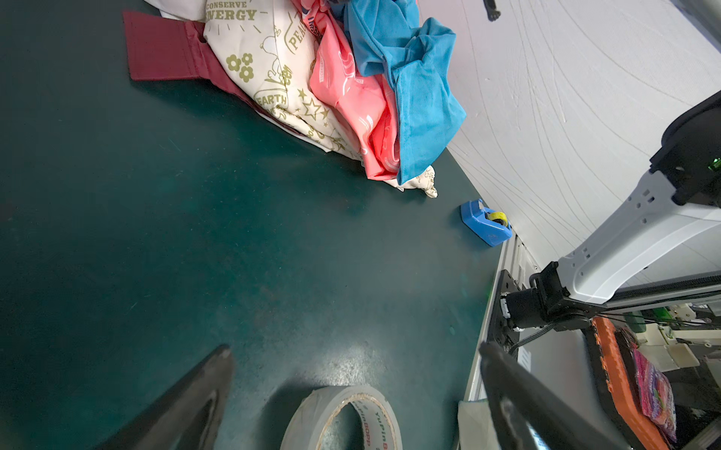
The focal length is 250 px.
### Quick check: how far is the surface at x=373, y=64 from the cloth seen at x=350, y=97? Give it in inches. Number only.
2.0

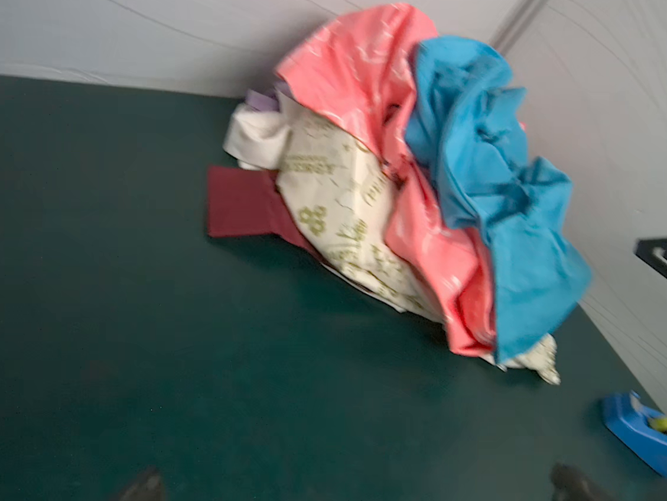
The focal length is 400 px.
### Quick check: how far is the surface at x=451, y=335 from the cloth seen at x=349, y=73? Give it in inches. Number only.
10.9

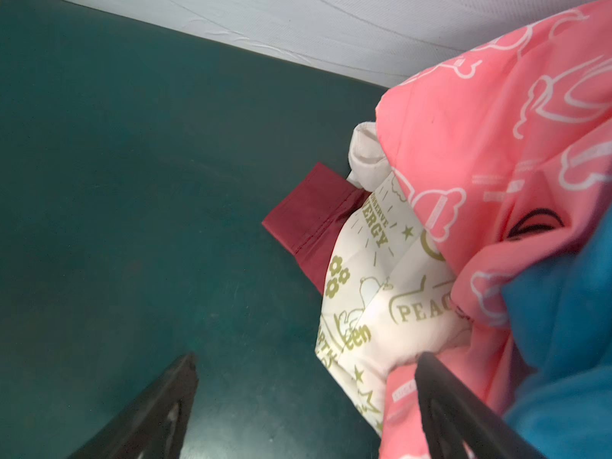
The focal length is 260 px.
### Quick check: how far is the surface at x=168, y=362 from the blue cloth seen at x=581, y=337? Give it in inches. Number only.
12.0

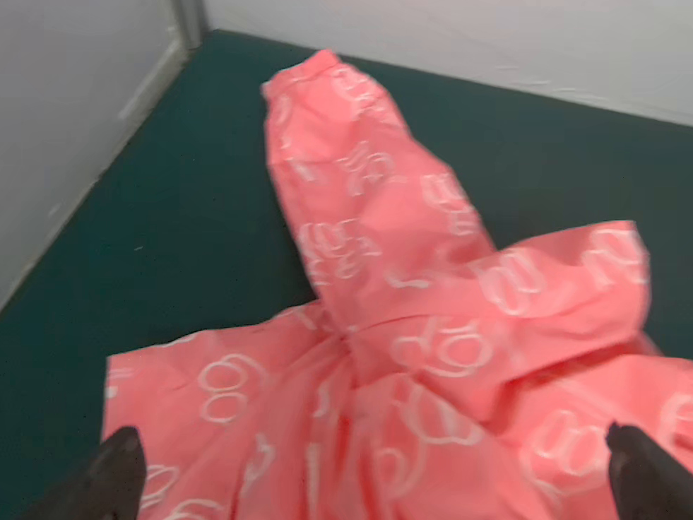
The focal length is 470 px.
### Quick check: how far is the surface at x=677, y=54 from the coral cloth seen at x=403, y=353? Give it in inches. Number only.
14.6

